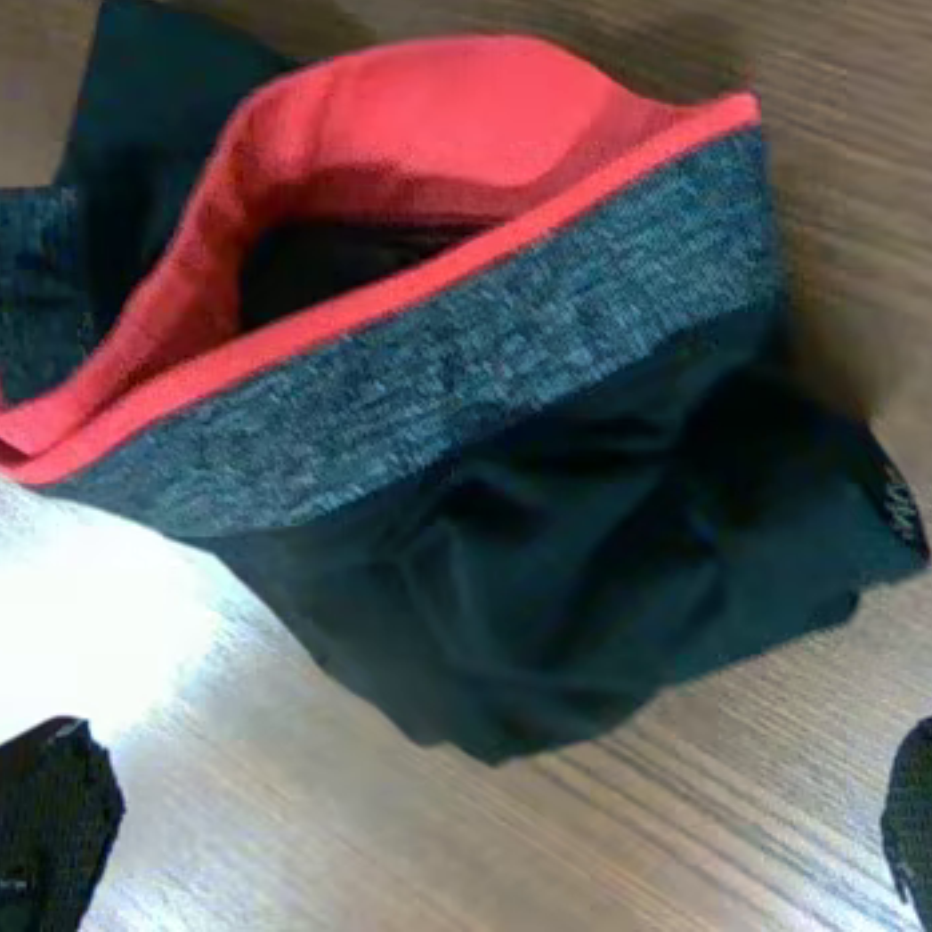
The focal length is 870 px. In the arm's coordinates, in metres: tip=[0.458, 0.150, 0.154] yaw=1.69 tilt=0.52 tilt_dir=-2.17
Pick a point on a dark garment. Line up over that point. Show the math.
Dark garment: pixel (538, 503)
Where the gripper would land: (700, 554)
Error right in the image: about -0.038 m
Error up in the image: about 0.011 m
Image right, in the arm's axes = (cos(yaw), sin(yaw)) = (cos(1.69), sin(1.69)) = (-0.119, 0.993)
Image up, in the arm's axes = (-sin(yaw), cos(yaw)) = (-0.993, -0.119)
Move = error right * image right + error up * image up = -0.038 * (-0.119, 0.993) + 0.011 * (-0.993, -0.119) = (-0.006, -0.039) m
Target = tip + move = (0.458, 0.150) + (-0.006, -0.039) = (0.452, 0.111) m
Distance to move = sqrt((-0.006)^2 + (-0.039)^2) = 0.039 m
Lined up before moving (within 0.02 m)? 0.039 >= 0.02, so no
